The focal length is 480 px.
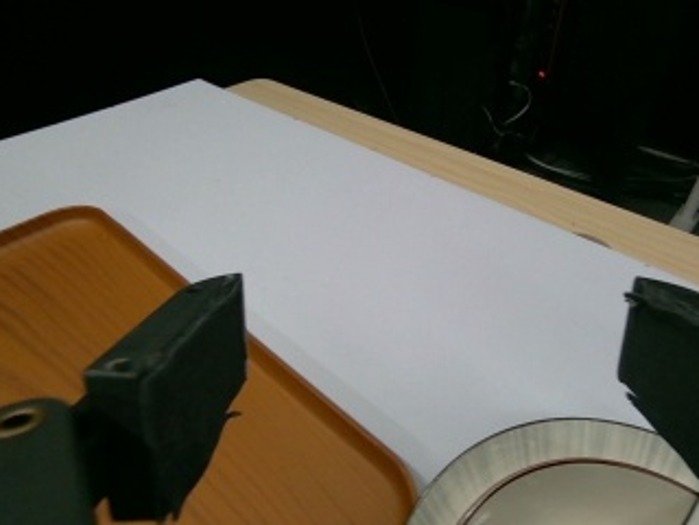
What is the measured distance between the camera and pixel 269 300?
0.328 metres

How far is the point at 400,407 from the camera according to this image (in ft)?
0.841

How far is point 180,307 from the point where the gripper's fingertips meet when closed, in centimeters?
5.4

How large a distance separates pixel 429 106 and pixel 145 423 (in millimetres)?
1526

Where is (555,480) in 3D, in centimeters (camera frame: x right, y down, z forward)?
(7.0, 7.3, 15.4)

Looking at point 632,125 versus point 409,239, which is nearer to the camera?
point 409,239

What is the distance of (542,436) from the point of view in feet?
0.686

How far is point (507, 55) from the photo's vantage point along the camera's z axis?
1.483 m

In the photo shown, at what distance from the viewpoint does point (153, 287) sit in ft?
1.121

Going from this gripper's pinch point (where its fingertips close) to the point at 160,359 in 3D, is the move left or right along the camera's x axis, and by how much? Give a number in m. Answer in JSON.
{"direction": "left", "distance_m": 0.043}

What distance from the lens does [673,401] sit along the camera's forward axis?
3.05 inches

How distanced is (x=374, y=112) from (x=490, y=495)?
1501 millimetres

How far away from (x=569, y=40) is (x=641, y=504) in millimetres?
1675

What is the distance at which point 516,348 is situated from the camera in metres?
0.280

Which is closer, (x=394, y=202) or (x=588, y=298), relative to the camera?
(x=588, y=298)

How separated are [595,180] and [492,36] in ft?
1.893

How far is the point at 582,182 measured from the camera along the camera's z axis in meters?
1.526

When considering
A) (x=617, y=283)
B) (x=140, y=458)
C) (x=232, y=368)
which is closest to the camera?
(x=140, y=458)

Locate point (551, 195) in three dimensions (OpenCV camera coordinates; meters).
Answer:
(0.193, -0.064, 0.439)

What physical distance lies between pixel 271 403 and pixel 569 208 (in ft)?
1.041

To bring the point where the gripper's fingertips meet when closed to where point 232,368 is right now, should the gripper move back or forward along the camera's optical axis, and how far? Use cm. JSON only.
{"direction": "back", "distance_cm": 2.3}

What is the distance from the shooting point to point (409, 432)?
24.5 centimetres

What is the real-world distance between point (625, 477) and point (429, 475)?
3.85 inches

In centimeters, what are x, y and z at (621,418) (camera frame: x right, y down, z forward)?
(14.3, 8.3, 23.9)

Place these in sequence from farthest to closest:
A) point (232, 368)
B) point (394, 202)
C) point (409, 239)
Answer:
point (394, 202) → point (409, 239) → point (232, 368)

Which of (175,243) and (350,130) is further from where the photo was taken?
(350,130)

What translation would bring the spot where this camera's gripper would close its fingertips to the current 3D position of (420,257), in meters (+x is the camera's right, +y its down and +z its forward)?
(0.036, -0.011, 0.241)
